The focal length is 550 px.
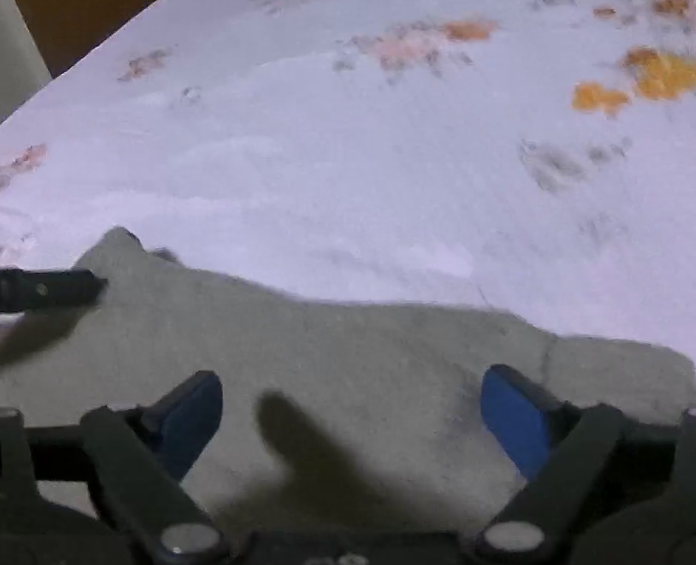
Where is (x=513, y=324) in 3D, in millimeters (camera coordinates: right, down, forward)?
(63, 16, 202)

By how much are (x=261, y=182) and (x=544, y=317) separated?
0.20 metres

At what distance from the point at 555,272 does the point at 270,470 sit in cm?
13.6

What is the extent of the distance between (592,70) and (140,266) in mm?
311

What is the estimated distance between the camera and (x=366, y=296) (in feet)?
0.78

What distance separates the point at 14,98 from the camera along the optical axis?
2003mm

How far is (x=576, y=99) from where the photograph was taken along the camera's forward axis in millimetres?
303

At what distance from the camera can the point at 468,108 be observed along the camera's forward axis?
0.33 metres

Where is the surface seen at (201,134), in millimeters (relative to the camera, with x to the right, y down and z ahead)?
(-121, -120, 428)

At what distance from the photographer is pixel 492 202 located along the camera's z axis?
0.26 metres

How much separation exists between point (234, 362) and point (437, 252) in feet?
0.33

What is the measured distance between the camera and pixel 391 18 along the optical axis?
1.678 feet

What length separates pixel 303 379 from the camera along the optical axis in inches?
8.22

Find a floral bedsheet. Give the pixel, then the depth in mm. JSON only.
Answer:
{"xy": [441, 162], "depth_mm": 294}

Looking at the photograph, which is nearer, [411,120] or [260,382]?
[260,382]

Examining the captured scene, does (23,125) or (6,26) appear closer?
(23,125)

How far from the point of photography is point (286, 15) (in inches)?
25.83

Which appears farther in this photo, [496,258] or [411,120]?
[411,120]
